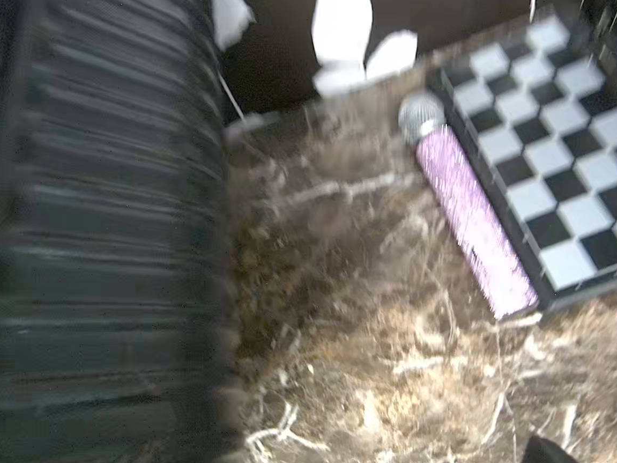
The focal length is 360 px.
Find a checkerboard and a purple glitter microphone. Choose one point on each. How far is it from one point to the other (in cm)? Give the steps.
Checkerboard: at (573, 157), depth ≈ 33.8 cm
Purple glitter microphone: at (467, 211), depth ≈ 34.1 cm
Offset across the image ≈ 10.9 cm
Depth offset = 34.1 - 33.8 = 0.3 cm
Distance = √(offset across the image² + depth offset²) = √(10.9² + 0.3²) = 10.9 cm
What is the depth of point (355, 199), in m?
0.421
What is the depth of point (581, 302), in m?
0.317
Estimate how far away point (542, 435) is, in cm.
29.6
